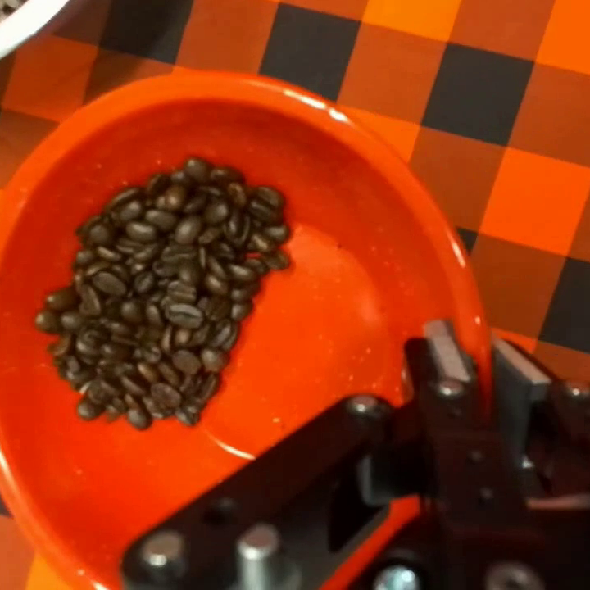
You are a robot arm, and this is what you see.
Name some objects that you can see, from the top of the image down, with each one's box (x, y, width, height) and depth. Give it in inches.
brown coffee bean: [6, 0, 166, 197]; 7.8 in
brown coffee bean: [182, 157, 30, 26]; 7.8 in
brown coffee bean: [155, 184, 33, 27]; 7.8 in
brown coffee bean: [203, 197, 28, 28]; 7.9 in
brown coffee bean: [114, 199, 30, 26]; 7.8 in
brown coffee bean: [144, 209, 34, 23]; 7.9 in
brown coffee bean: [173, 216, 30, 29]; 7.9 in
brown coffee bean: [92, 270, 35, 27]; 7.9 in
brown coffee bean: [203, 274, 26, 22]; 8.1 in
brown coffee bean: [45, 287, 34, 25]; 7.8 in
brown coffee bean: [165, 304, 39, 25]; 8.1 in
brown coffee bean: [34, 310, 27, 24]; 7.7 in
brown coffee bean: [200, 348, 29, 25]; 8.2 in
brown coffee bean: [171, 350, 31, 25]; 8.2 in
brown coffee bean: [77, 397, 26, 24]; 8.0 in
brown coffee bean: [126, 407, 26, 24]; 8.2 in

